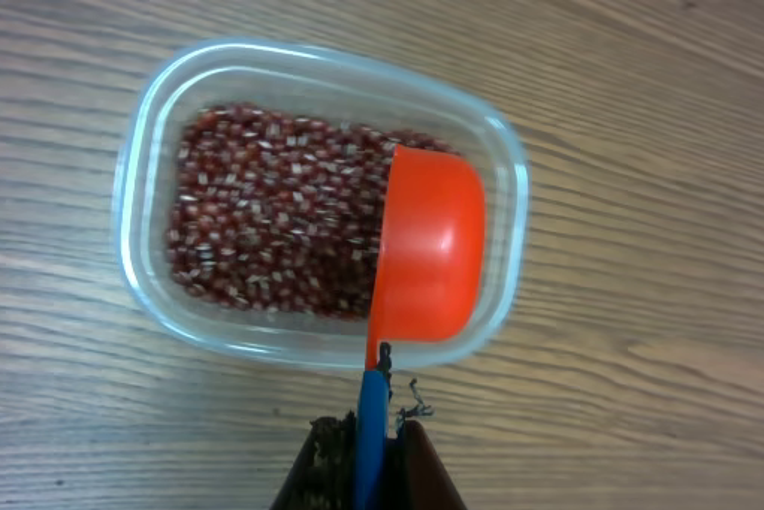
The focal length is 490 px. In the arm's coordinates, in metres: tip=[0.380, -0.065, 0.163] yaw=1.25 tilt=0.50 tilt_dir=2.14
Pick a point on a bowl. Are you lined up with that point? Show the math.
Bowl: pixel (304, 80)
Where the gripper would land: (303, 345)
Gap right in the image: about 0.002 m
Gap up in the image: about 0.103 m
Image right, in the arm's axes = (cos(yaw), sin(yaw)) = (cos(1.25), sin(1.25)) = (0.315, 0.949)
Image up, in the arm's axes = (-sin(yaw), cos(yaw)) = (-0.949, 0.315)
Move = gap right * image right + gap up * image up = 0.002 * (0.315, 0.949) + 0.103 * (-0.949, 0.315) = (-0.097, 0.034) m
Target = tip + move = (0.380, -0.065) + (-0.097, 0.034) = (0.283, -0.031) m
Distance to move = sqrt((-0.097)^2 + 0.034^2) = 0.103 m
Lined up (within 0.02 m)? 0.103 >= 0.02, so no
